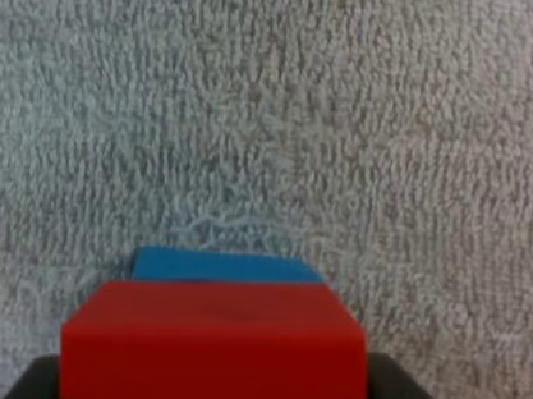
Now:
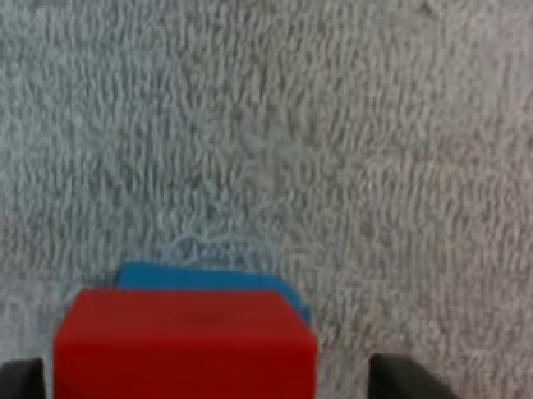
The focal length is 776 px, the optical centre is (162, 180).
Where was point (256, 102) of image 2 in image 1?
[274, 82]
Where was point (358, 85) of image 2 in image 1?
[381, 63]
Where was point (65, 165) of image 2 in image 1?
[78, 148]
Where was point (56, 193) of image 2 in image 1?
[69, 177]
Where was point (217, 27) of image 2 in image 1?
[234, 5]
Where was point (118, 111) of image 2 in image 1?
[131, 93]
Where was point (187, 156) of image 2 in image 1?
[203, 138]
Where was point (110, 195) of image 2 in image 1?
[124, 178]
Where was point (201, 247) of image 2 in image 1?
[218, 231]
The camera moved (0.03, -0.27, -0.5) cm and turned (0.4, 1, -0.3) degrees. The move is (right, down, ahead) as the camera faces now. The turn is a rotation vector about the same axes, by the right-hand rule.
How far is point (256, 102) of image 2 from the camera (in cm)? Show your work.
Same point in image 1: (274, 82)
Lens distortion: small
With the camera's turn undone = (274, 82) rotated by (-0.4, -1, 0.3) degrees = (261, 88)
Shift in y = 88 - 102 = -14 px
Pixels from centre = 88 - 180 = -92 px
Depth = (focal length * move down - pixels from centre * move ahead) / shift = (776 * (-0.27) - (-92) * (-0.5)) / (-14) = (-209.52 - 46) / (-14) = -255.52 / (-14) = 18.3 cm
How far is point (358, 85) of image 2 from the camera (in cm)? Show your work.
Same point in image 1: (381, 63)
Lens distortion: small
With the camera's turn undone = (381, 63) rotated by (-0.4, -1, 0.3) degrees = (367, 70)
Shift in y = 70 - 85 = -15 px
Pixels from centre = 70 - 180 = -110 px
Depth = (focal length * move down - pixels from centre * move ahead) / shift = (776 * (-0.27) - (-110) * (-0.5)) / (-15) = (-209.52 - 55) / (-15) = -264.52 / (-15) = 17.6 cm
